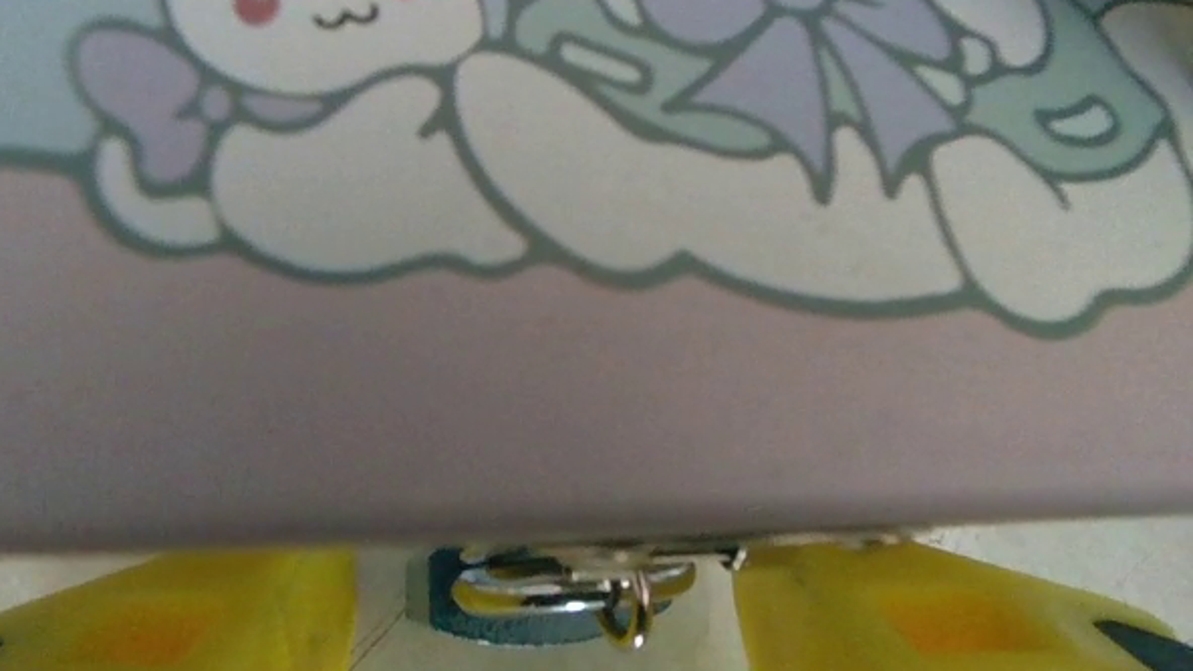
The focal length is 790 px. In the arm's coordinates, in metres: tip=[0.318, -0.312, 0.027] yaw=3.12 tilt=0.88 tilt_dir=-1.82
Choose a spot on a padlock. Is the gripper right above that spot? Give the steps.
Padlock: at (506, 631)
Where the gripper would land: (543, 549)
Gap right in the picture ≈ -0.003 m
Gap up in the picture ≈ -0.008 m
Picture right, in the arm's axes = (cos(yaw), sin(yaw)) = (cos(3.12), sin(3.12)) = (-1.000, 0.022)
Picture up, in the arm's axes = (-sin(yaw), cos(yaw)) = (-0.022, -1.000)
Move = gap right × picture right + gap up × picture up = -0.003 × (-1.000, 0.022) + (-0.008) × (-0.022, -1.000) = (0.003, 0.008) m
New position = tip + move = (0.318, -0.312) + (0.003, 0.008) = (0.321, -0.304) m
Distance to move = √(0.003² + 0.008²) = 0.009 m
Lined up (within 0.02 m)? 0.009 < 0.02, so yes
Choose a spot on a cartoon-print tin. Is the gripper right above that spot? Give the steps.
Cartoon-print tin: at (506, 369)
Where the gripper would land: (543, 549)
Gap right in the picture ≈ -0.014 m
Gap up in the picture ≈ 0.010 m
Picture right, in the arm's axes = (cos(yaw), sin(yaw)) = (cos(3.12), sin(3.12)) = (-1.000, 0.022)
Picture up, in the arm's axes = (-sin(yaw), cos(yaw)) = (-0.022, -1.000)
Move = gap right × picture right + gap up × picture up = -0.014 × (-1.000, 0.022) + 0.010 × (-0.022, -1.000) = (0.014, -0.010) m
New position = tip + move = (0.318, -0.312) + (0.014, -0.010) = (0.332, -0.322) m
Distance to move = √(0.014² + (-0.010)²) = 0.017 m
Lined up (within 0.02 m)? 0.017 < 0.02, so yes
